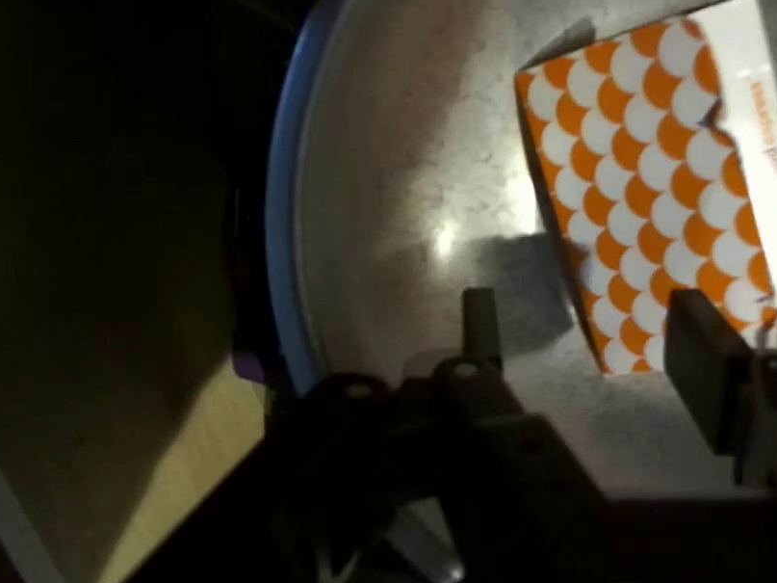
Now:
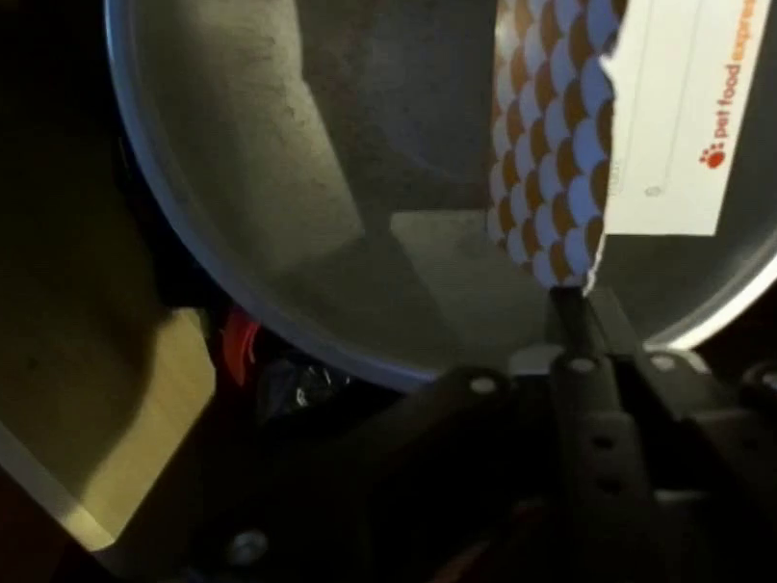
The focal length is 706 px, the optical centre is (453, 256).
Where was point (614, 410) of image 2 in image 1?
on the gripper
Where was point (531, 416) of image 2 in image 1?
on the gripper
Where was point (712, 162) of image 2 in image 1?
moved
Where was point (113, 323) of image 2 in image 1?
[170, 397]
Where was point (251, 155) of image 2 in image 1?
[387, 281]
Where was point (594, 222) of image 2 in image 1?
moved
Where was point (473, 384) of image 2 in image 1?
on the gripper
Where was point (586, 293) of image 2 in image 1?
on the gripper
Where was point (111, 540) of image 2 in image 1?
out of view
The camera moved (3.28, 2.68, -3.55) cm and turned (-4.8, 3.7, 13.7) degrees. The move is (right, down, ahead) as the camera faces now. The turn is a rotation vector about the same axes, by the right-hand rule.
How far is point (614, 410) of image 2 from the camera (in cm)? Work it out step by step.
Match in image 1: it moves with the camera, so can't triangulate
Depth ~ 10.9 cm
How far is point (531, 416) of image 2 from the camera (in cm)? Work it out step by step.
Match in image 1: it moves with the camera, so can't triangulate
Depth ~ 12.2 cm
